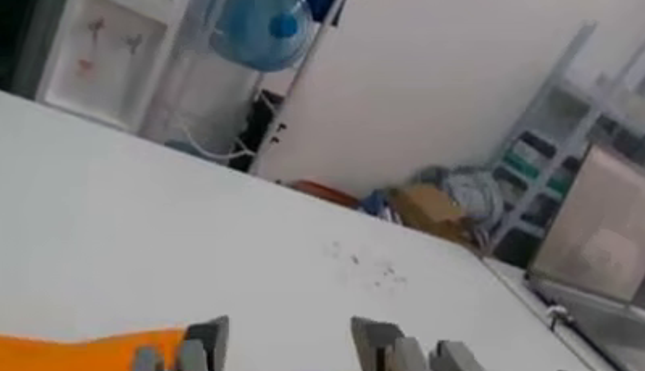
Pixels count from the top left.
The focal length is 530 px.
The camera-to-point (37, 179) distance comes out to 0.43m.
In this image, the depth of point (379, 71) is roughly 2.26m.
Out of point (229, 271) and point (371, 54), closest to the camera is point (229, 271).
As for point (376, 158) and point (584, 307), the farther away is point (376, 158).
